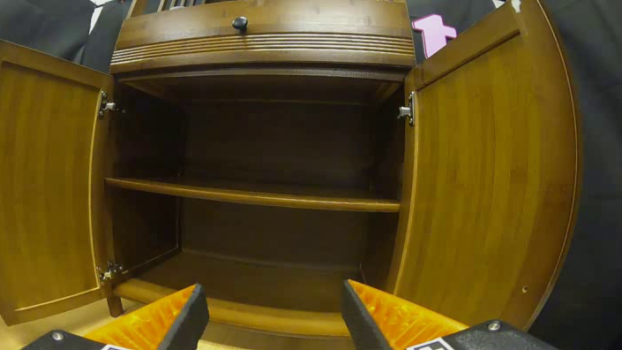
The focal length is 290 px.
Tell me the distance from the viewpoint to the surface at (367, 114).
771 millimetres

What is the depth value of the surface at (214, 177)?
782 millimetres

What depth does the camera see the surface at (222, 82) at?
493 millimetres

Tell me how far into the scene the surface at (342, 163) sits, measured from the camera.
781 millimetres

